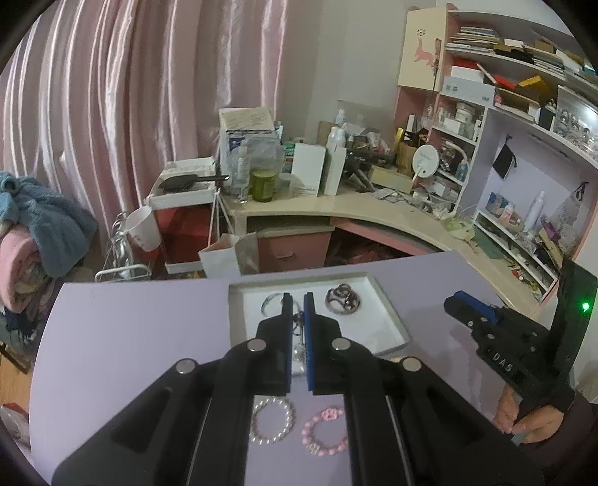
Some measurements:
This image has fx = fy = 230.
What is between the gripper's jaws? A small, shiny silvery item
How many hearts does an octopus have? An octopus has three hearts.
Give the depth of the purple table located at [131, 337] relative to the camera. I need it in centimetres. 30.1 cm
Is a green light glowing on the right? Yes, it is
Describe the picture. A black gripper reaches over a pale purple table with jewellery and a white tray, with a cluttered desk, shelves and shiny pink curtains behind it.
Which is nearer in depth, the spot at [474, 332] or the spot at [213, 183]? the spot at [474, 332]
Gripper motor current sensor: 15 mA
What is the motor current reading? 15 mA
